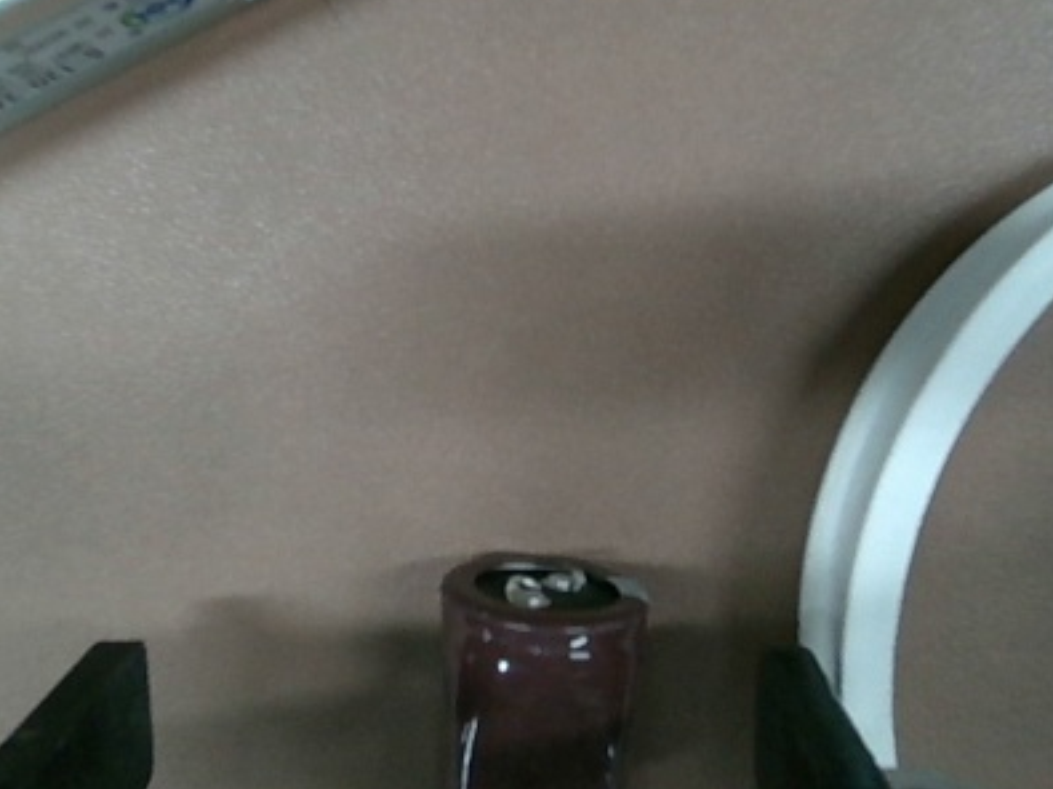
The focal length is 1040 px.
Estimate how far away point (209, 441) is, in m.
0.166
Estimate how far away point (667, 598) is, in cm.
16.4
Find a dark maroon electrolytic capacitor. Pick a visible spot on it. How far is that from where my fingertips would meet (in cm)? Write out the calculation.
Where the fingertips would meet: pixel (452, 703), depth: about 16.4 cm
Dark maroon electrolytic capacitor: pixel (537, 731), depth: about 13.9 cm
Forward = object depth - fingertip depth = 13.9 - 16.4 = -2.5 cm
Right of the fingertips: about 1.3 cm
Down from the fingertips: about -0.6 cm
Total distance = sqrt(forward^2 + right^2 + down^2) = sqrt((-2.5)^2 + 1.3^2 + (-0.6)^2) = 2.9 cm
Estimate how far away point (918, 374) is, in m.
0.140
